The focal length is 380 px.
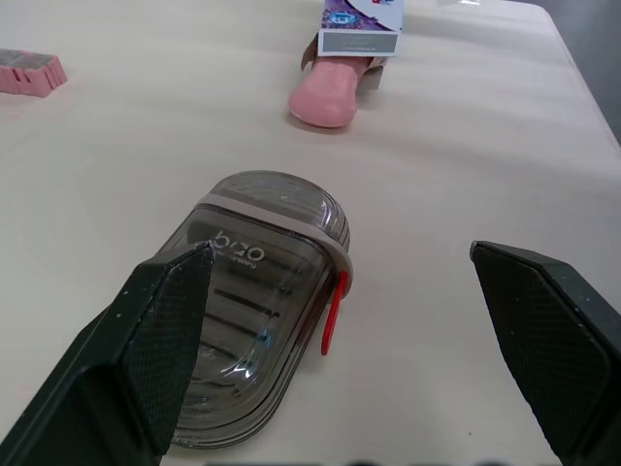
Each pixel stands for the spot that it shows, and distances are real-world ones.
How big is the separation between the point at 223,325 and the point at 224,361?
0.49 inches

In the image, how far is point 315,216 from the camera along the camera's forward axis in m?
0.162

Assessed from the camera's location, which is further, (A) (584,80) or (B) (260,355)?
(A) (584,80)

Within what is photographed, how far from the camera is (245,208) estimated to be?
0.161 metres

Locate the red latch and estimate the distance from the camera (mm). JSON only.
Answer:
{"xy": [332, 321], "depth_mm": 156}

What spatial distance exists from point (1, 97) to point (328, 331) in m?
0.315

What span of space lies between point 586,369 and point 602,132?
0.340 meters

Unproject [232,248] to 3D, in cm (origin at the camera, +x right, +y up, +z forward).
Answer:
(-3.0, -0.6, 14.7)

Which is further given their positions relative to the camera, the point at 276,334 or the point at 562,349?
the point at 276,334

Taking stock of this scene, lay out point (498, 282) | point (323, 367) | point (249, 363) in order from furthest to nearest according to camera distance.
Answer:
1. point (323, 367)
2. point (249, 363)
3. point (498, 282)

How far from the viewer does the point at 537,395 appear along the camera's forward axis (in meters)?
0.074

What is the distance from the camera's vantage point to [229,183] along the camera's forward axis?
0.586ft

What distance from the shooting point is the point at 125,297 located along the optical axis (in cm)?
6.7

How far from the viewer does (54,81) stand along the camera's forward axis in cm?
29.9

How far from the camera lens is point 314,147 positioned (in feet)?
0.890

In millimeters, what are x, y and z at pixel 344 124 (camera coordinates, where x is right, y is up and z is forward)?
(26, 82, 286)

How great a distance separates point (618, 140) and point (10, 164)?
44.8 cm

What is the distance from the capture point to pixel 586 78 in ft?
1.285
